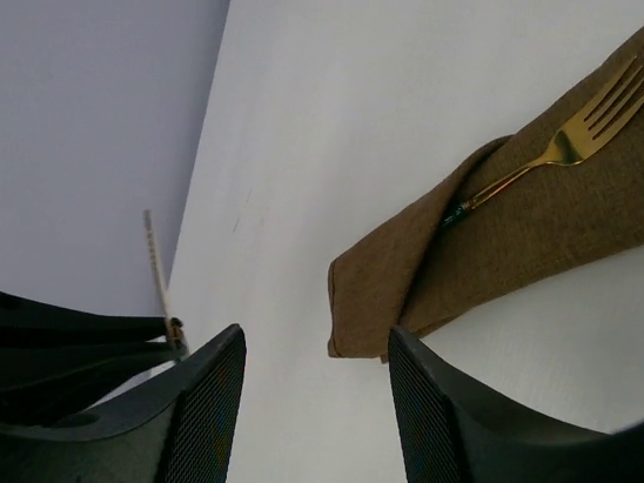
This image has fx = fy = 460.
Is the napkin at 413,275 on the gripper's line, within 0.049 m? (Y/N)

N

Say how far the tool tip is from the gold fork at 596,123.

Distance from the fingertips to the gold fork at 596,123: 0.176 m.

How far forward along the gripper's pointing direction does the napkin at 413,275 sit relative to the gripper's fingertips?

The approach depth from the fingertips to the napkin at 413,275 is about 0.104 m.

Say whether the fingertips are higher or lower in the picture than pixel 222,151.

The fingertips are lower in the picture.

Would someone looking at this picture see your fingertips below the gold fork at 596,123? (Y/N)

Y.

